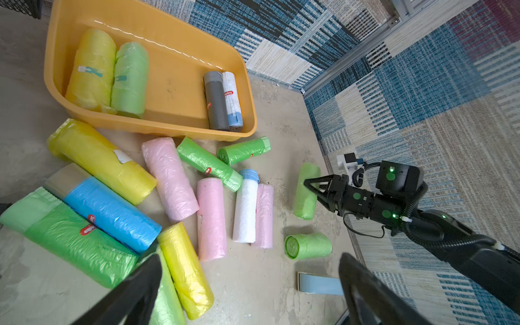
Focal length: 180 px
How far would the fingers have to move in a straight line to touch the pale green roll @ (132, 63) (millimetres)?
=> about 360 mm
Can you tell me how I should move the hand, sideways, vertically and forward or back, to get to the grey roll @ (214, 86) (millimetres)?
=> left: 87 mm, up: 36 mm and forward: 390 mm
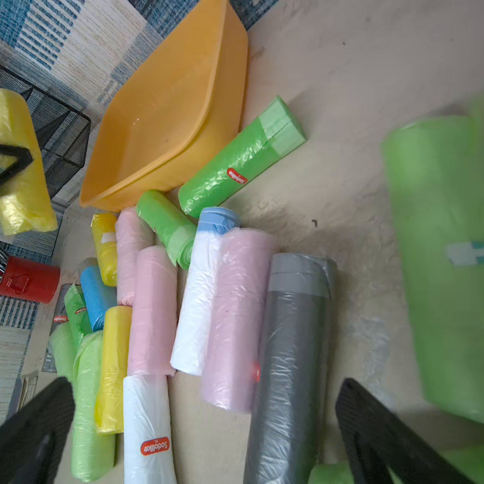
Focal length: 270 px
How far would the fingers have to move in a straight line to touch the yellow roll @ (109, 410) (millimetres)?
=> about 259 mm
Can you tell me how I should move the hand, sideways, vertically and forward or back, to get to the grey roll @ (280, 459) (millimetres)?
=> right: 45 mm, down: 96 mm and forward: 30 mm
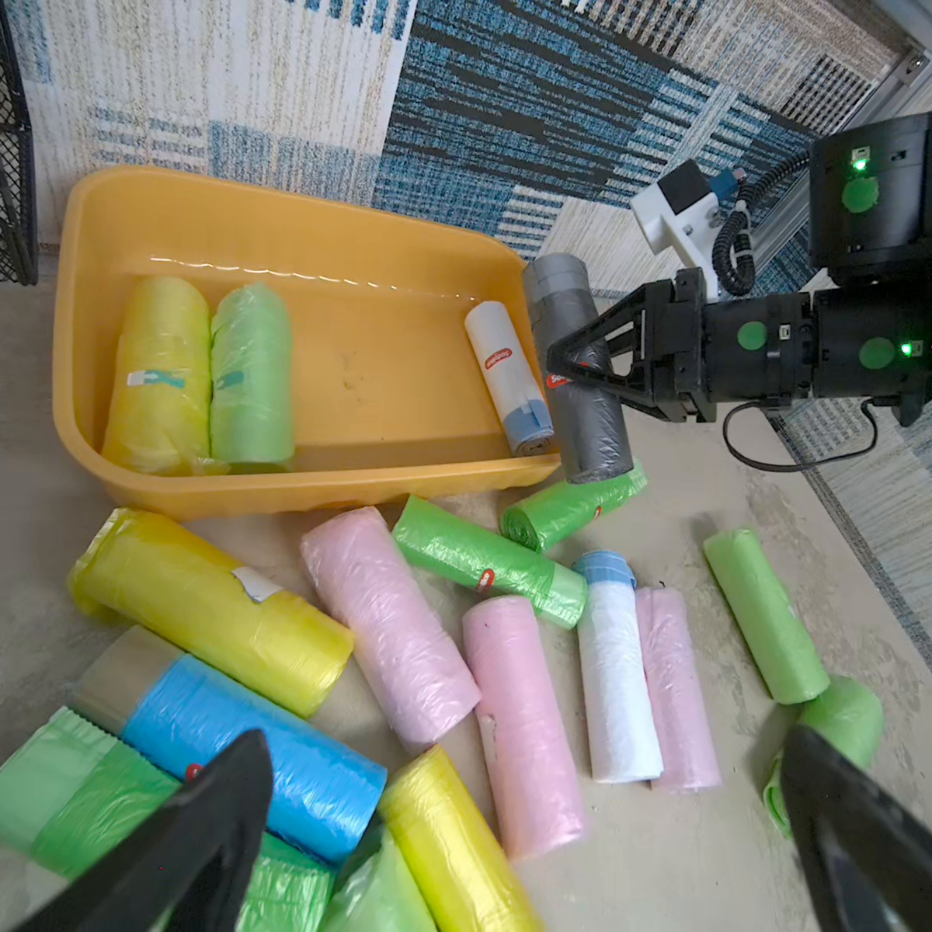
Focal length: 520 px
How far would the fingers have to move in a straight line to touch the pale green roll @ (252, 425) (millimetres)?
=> about 286 mm
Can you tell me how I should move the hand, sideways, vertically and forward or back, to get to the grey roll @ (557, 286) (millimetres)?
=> right: 19 mm, up: 23 mm and forward: 299 mm
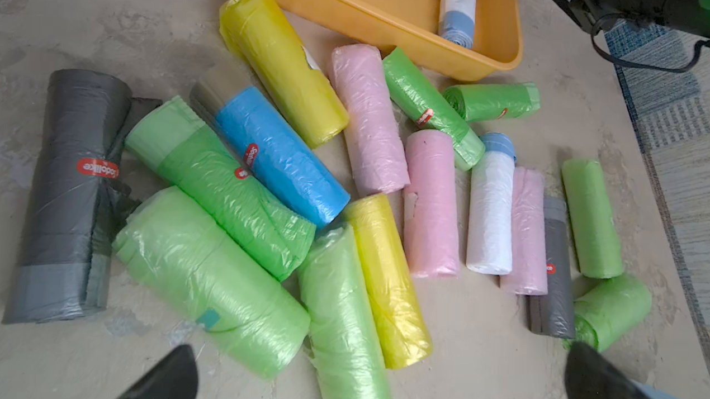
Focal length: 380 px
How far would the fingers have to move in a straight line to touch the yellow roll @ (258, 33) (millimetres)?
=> about 280 mm
